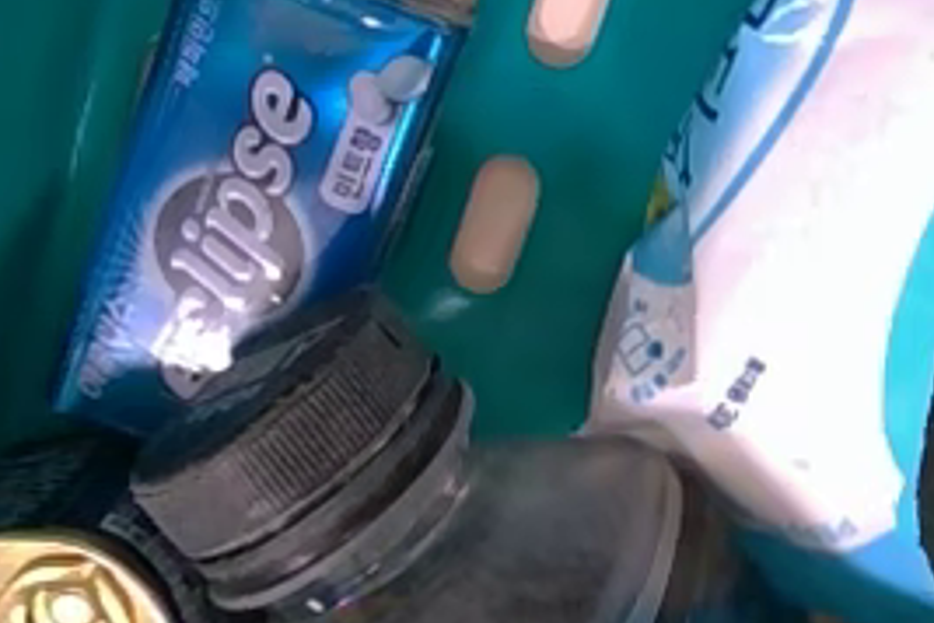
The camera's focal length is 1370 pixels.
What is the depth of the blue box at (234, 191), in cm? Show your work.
Real size: about 3.8 cm
Edge pixels: (122, 157), (390, 239)
Size in pixels = sqrt((390 - 122)^2 + (239 - 157)^2) = 280 px
Distance from the camera = focal length * real size / size in pixels = 1370 * 3.8 / 280 = 18.6 cm
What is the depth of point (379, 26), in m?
0.177
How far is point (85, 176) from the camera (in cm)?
20.8
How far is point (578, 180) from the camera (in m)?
0.205
